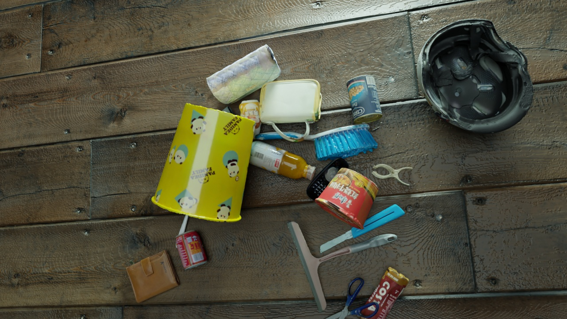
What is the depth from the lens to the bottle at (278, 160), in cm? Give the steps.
Edge pixels: (250, 151), (314, 174)
Real span across the view ≈ 18.2 cm
Span in pixels = √((314 - 250)² + (174 - 151)²) = 68 px
Focal length ≈ 410 px
Distance = focal length × real span / span in pixels = 410 × 18.2 / 68 = 109.7 cm
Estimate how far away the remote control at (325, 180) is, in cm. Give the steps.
Edge pixels: (307, 195), (344, 159)
Real span across the view ≈ 13.6 cm
Span in pixels = √((344 - 307)² + (195 - 159)²) = 52 px
Distance = focal length × real span / span in pixels = 410 × 13.6 / 52 = 107.2 cm
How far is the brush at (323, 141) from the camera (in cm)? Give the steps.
Edge pixels: (255, 138), (368, 129)
Real span across the view ≈ 30.2 cm
Span in pixels = √((368 - 255)² + (138 - 129)²) = 113 px
Distance = focal length × real span / span in pixels = 410 × 30.2 / 113 = 109.6 cm
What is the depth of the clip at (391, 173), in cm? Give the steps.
Edge pixels: (377, 164), (411, 169)
Real span across the view ≈ 9.0 cm
Span in pixels = √((411 - 377)² + (169 - 164)²) = 34 px
Distance = focal length × real span / span in pixels = 410 × 9.0 / 34 = 108.5 cm
